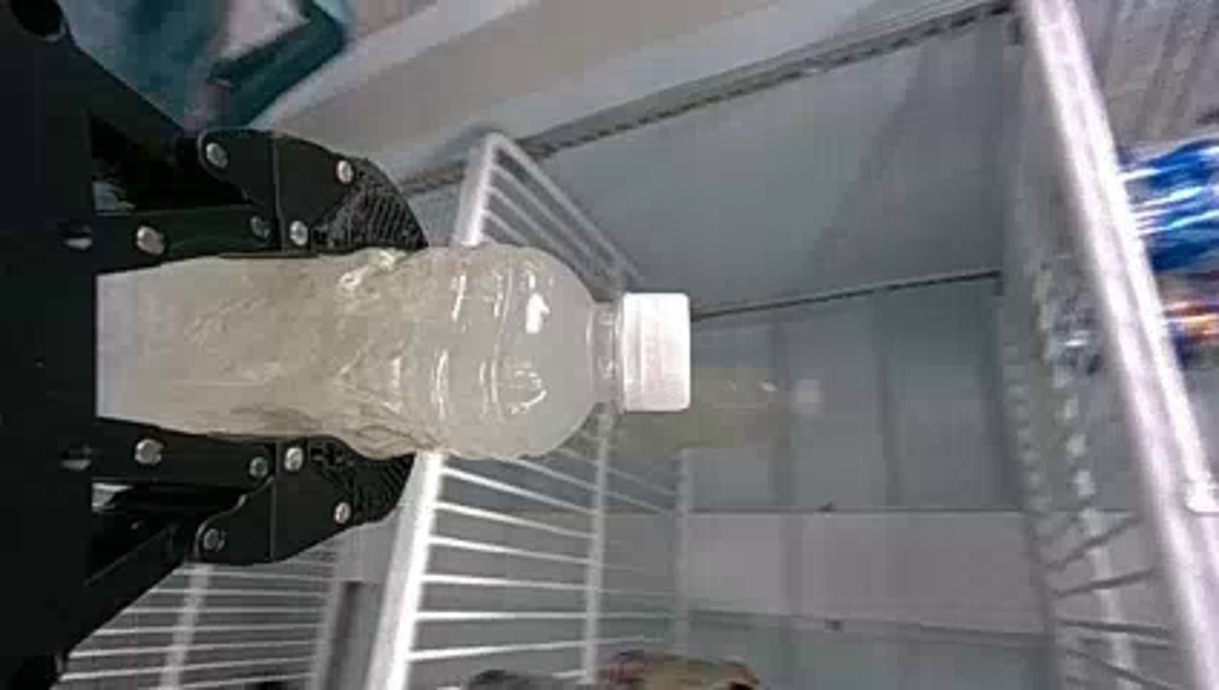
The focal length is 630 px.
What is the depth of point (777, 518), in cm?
54.4
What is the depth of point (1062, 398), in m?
0.32
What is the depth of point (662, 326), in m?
0.15
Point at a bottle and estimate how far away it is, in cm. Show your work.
Position in the image: (449, 352)
Edge pixels: (395, 254), (395, 452)
Apparent size = 452 - 254 = 198 px
Physical size: about 4.8 cm
Depth = focal length * physical size / apparent size = 630 * 4.8 / 198 = 15.3 cm
